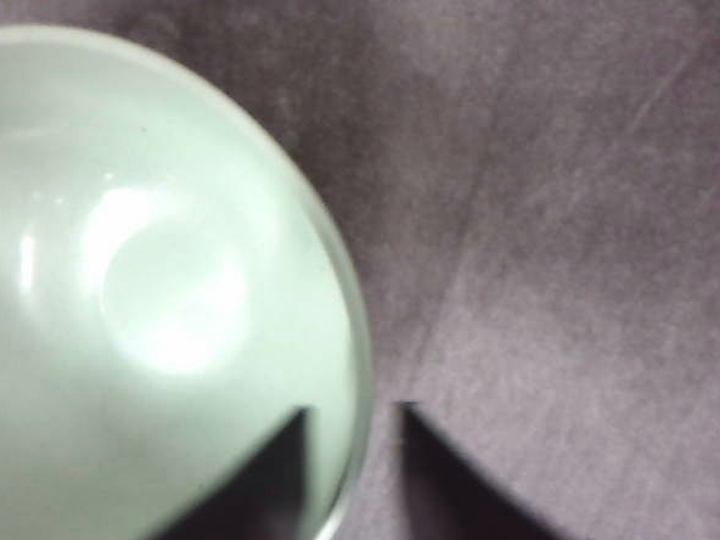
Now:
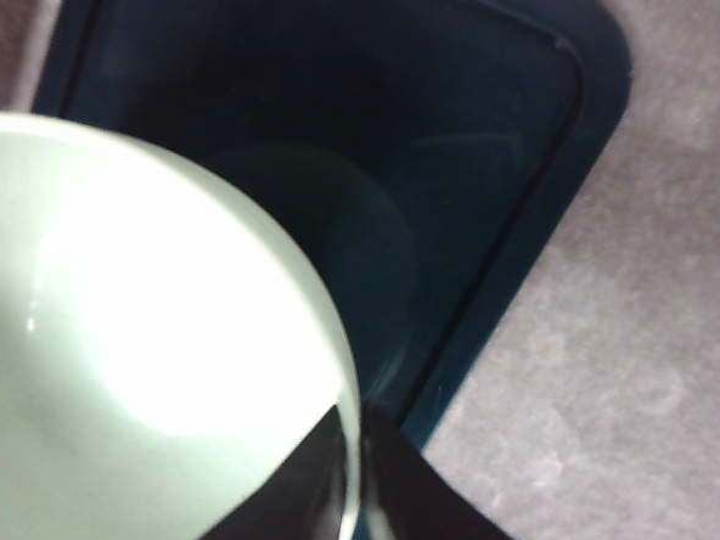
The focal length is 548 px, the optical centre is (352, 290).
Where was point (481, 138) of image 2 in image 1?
out of view
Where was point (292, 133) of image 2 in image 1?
out of view
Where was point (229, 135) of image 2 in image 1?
out of view
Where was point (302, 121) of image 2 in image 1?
out of view
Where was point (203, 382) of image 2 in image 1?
out of view
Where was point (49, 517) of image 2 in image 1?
out of view
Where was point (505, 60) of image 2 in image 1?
out of view
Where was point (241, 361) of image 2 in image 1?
out of view
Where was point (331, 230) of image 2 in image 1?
out of view
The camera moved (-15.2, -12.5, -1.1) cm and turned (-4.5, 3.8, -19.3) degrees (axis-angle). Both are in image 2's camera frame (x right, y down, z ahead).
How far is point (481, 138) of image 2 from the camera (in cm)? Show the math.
In image 1: out of view, so can't triangulate
Estimated depth ≈ 15.4 cm
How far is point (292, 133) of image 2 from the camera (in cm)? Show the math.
In image 1: out of view, so can't triangulate
Estimated depth ≈ 16.4 cm
